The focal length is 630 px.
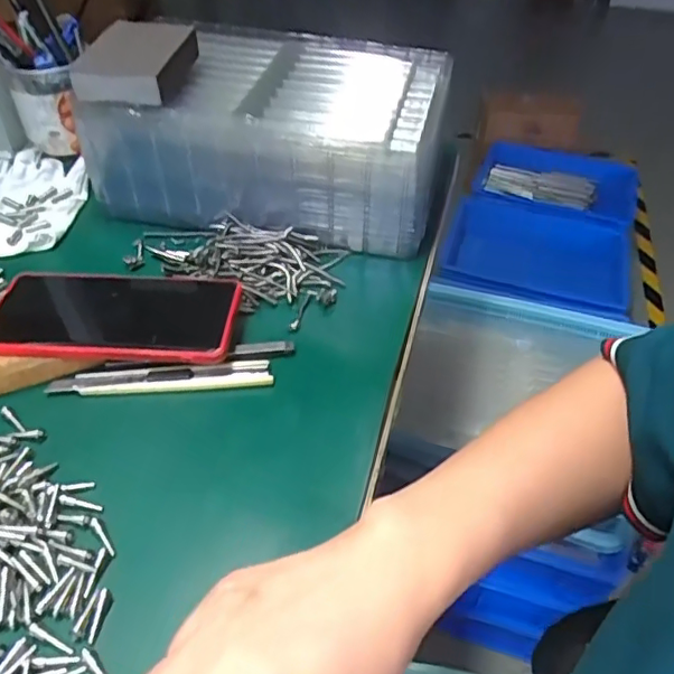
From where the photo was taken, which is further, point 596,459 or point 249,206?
point 249,206

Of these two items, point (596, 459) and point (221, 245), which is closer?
point (596, 459)

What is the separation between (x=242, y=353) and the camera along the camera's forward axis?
42.1cm

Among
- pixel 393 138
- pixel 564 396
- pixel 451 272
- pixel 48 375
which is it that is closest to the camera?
pixel 564 396

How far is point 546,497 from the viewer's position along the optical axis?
295 mm

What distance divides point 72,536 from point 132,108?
30.2cm

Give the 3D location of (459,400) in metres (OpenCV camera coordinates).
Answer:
(0.152, 0.078, 0.779)

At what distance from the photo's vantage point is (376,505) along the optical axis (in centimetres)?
28.8

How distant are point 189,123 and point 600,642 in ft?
1.347

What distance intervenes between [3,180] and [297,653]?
0.482 meters

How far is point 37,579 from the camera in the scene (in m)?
0.313

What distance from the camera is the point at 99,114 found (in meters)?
0.467

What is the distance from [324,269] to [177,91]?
175 mm

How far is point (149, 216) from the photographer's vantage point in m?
0.526

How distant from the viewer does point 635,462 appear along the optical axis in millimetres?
302

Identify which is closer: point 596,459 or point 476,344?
point 596,459

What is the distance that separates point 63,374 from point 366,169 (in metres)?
0.252

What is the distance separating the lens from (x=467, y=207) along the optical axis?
1488 millimetres

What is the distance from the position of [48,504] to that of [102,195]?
27.5cm

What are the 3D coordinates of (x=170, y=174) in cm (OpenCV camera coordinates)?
(-13.0, -12.8, 49.3)

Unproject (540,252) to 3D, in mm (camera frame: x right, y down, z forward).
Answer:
(474, -197, 1468)

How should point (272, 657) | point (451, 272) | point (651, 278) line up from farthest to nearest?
point (651, 278)
point (451, 272)
point (272, 657)

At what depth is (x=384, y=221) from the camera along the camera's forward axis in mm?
484
